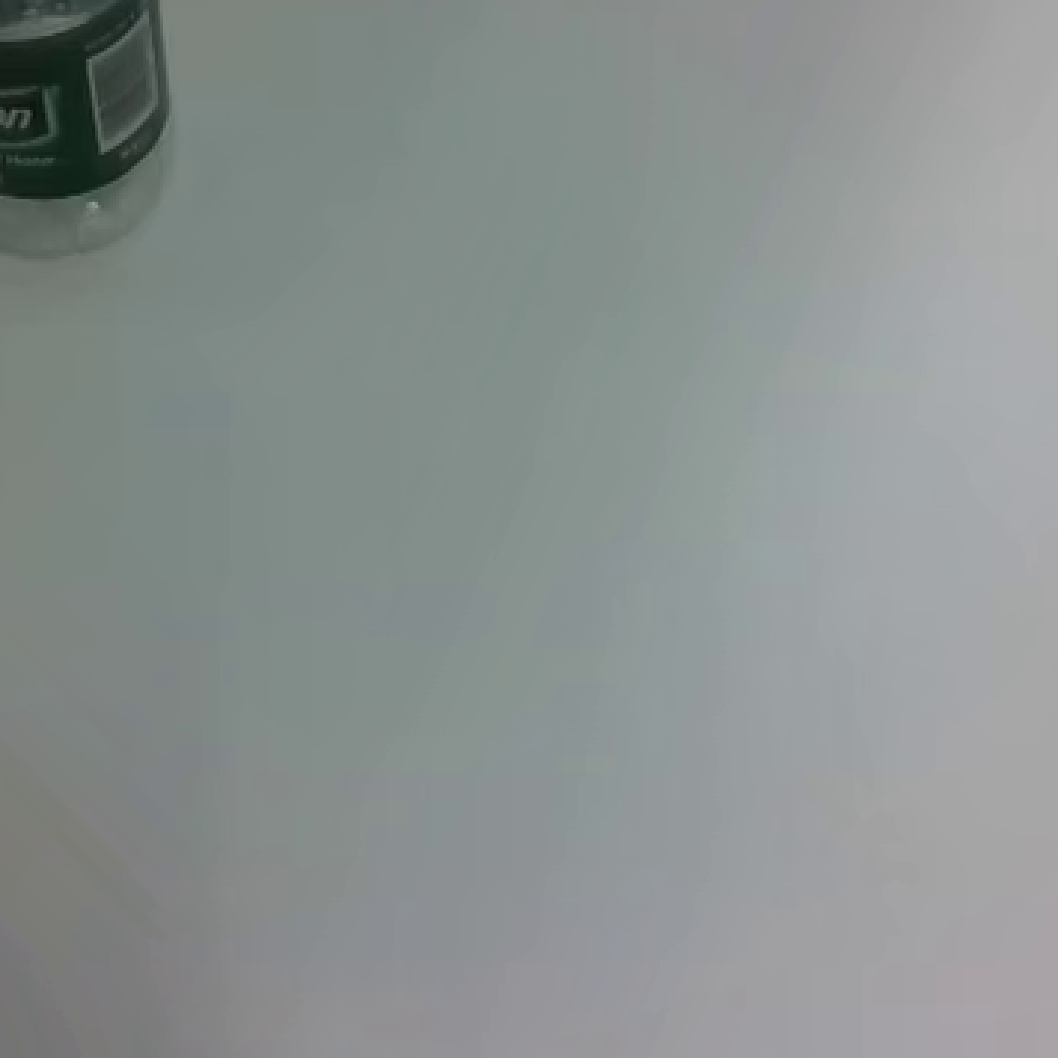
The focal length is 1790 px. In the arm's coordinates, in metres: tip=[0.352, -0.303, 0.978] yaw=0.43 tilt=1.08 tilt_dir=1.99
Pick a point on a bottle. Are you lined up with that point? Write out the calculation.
Bottle: at (25, 22)
Spot straight below the gripper: below the image
Error right in the image ≈ -0.071 m
Error up in the image ≈ 0.245 m
Image right, in the arm's axes = (cos(yaw), sin(yaw)) = (cos(0.43), sin(0.43)) = (0.909, 0.417)
Image up, in the arm's axes = (-sin(yaw), cos(yaw)) = (-0.417, 0.909)
Move = error right × image right + error up × image up = -0.071 × (0.909, 0.417) + 0.245 × (-0.417, 0.909) = (-0.167, 0.193) m
Target = tip + move = (0.352, -0.303) + (-0.167, 0.193) = (0.185, -0.110) m
Length of the move = √((-0.167)² + 0.193²) = 0.255 m
Lined up (within 0.02 m)? 0.255 ≥ 0.02, so no
